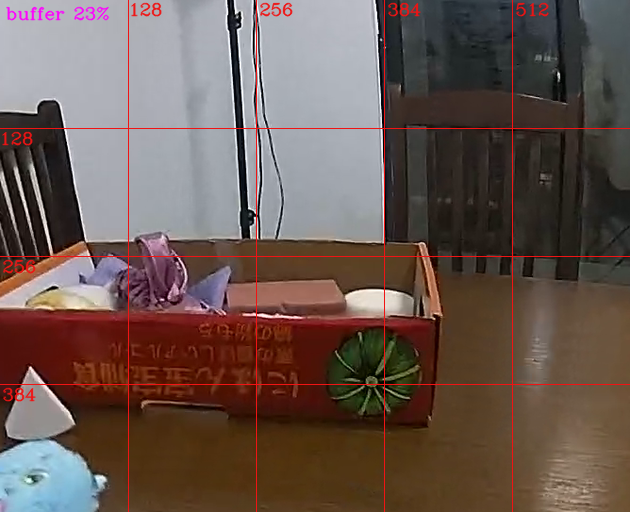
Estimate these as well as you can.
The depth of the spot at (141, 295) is 552 mm.
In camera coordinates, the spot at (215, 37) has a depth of 2060 mm.
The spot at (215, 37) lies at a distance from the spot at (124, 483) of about 1888 mm.
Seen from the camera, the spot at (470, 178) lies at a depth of 1484 mm.
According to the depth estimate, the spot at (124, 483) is 356 mm from the camera.
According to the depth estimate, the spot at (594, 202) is 2149 mm from the camera.
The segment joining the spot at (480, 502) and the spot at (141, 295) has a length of 323 mm.
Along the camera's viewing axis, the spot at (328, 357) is 421 mm out.
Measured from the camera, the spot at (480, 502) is 343 mm away.
